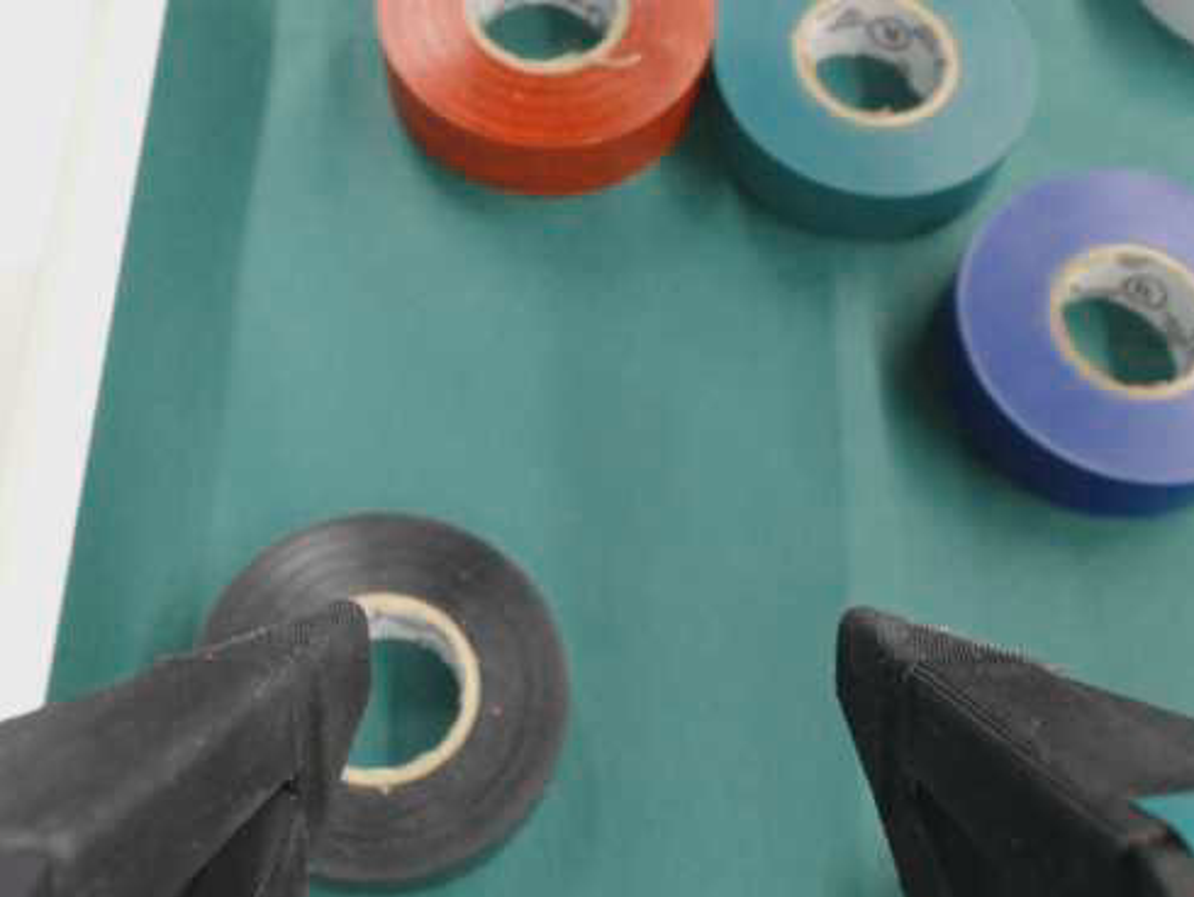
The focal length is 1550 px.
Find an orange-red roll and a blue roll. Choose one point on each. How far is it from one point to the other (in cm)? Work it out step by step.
Orange-red roll: pixel (573, 123), depth ≈ 32.6 cm
Blue roll: pixel (839, 169), depth ≈ 32.6 cm
Gap across the image ≈ 5.7 cm
Depth gap = 32.6 - 32.6 = 0.0 cm
Straight-line distance = sqrt(gap across the image^2 + depth gap^2) = sqrt(5.7^2 + 0.0^2) = 5.7 cm
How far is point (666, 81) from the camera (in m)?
0.332
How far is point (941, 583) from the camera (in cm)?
31.0
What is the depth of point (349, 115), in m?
0.341
